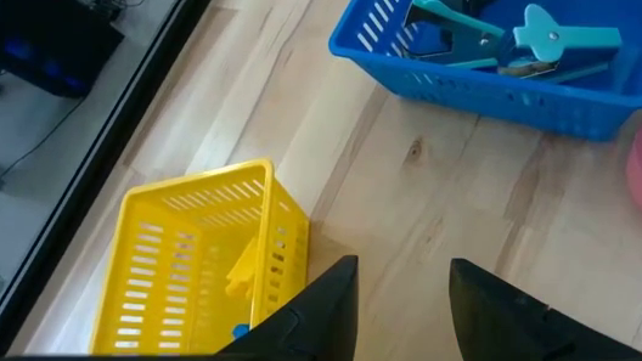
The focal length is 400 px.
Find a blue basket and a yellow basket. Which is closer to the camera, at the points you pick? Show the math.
Blue basket: at (581, 108), depth ≈ 15.8 cm
Yellow basket: at (209, 268), depth ≈ 27.2 cm
Compare the depths: 15.8 < 27.2
Closer: blue basket
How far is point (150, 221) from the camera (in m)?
0.25
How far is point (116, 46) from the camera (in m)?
2.39
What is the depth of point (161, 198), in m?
0.24
